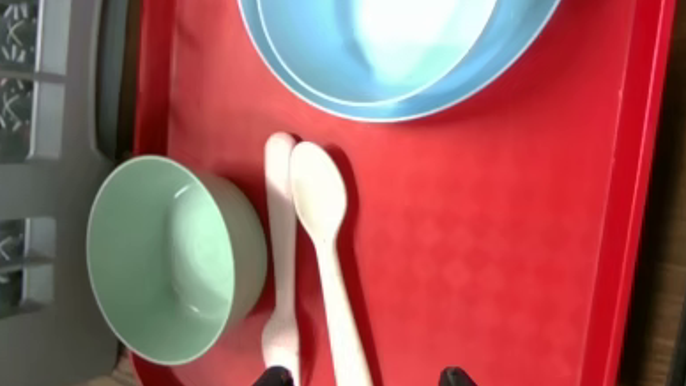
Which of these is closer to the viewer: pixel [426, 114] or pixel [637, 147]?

pixel [637, 147]

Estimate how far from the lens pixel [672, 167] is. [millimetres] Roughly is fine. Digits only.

236

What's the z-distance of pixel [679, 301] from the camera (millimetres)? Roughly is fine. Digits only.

239

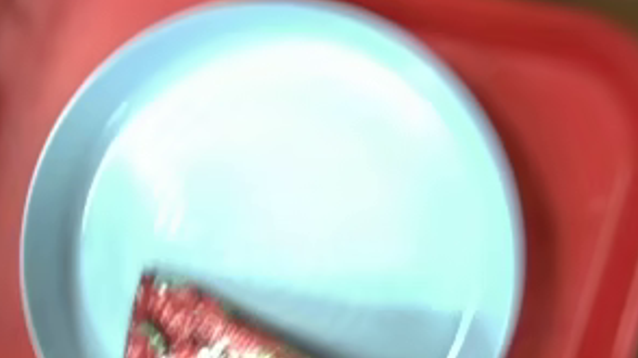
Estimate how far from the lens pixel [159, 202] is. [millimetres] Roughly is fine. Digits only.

273

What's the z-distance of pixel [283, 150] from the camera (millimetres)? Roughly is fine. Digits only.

264

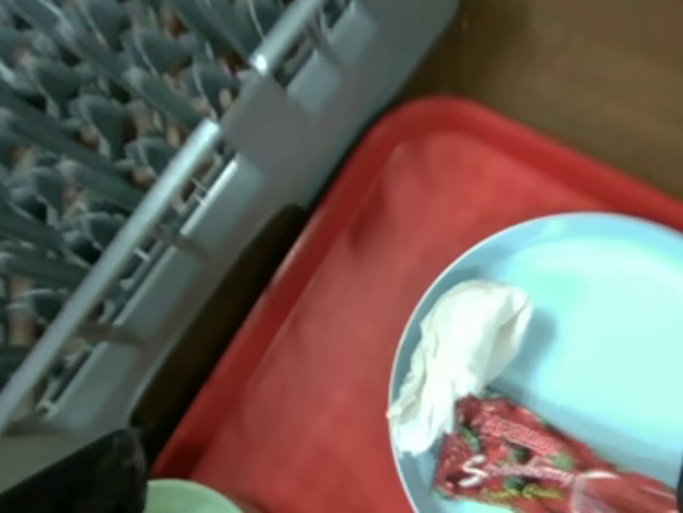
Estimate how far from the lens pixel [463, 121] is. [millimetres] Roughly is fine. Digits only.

320

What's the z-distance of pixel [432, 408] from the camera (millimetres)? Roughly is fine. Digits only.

277

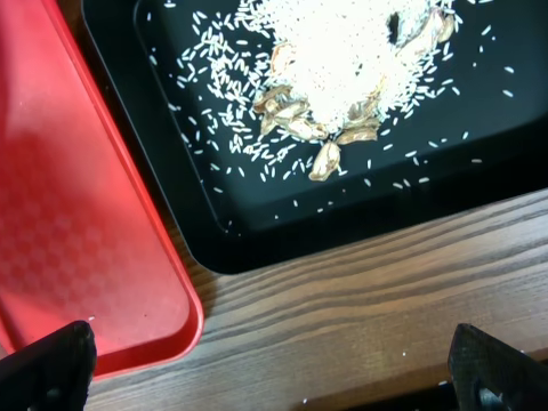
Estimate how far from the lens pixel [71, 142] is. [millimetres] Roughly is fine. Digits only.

251

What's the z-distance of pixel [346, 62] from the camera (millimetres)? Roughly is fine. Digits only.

218

